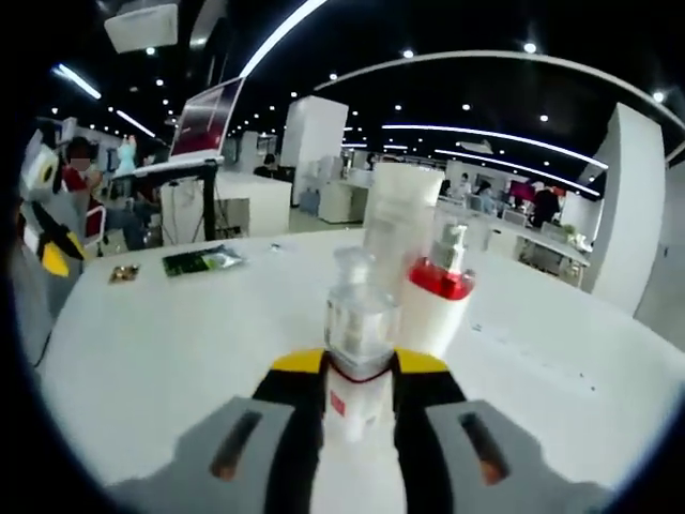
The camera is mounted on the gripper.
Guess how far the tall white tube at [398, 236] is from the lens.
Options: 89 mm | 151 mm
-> 151 mm
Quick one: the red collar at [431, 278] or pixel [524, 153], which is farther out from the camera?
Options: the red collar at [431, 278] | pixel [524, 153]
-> pixel [524, 153]
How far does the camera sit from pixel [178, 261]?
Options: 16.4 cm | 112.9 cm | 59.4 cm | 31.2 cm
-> 31.2 cm
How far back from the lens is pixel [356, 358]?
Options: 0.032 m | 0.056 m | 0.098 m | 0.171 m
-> 0.098 m
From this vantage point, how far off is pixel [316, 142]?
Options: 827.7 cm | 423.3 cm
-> 423.3 cm
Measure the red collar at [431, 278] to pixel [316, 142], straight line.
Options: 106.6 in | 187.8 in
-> 187.8 in
